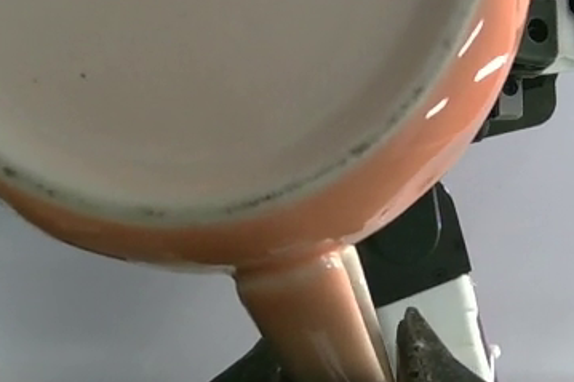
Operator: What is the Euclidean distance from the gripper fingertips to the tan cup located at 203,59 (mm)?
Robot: 88
